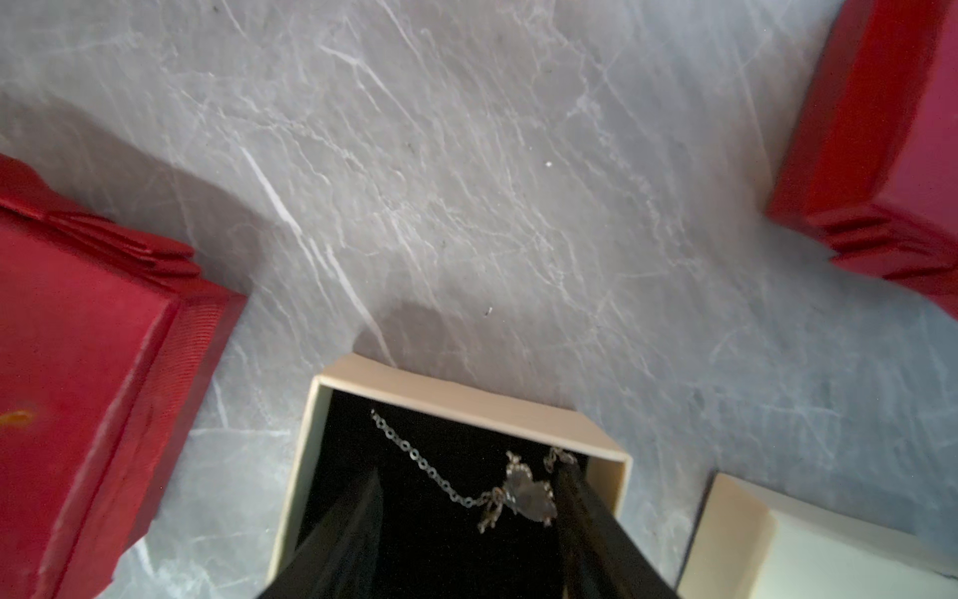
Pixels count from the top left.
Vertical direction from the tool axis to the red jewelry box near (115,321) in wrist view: Up
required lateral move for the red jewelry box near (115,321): Left
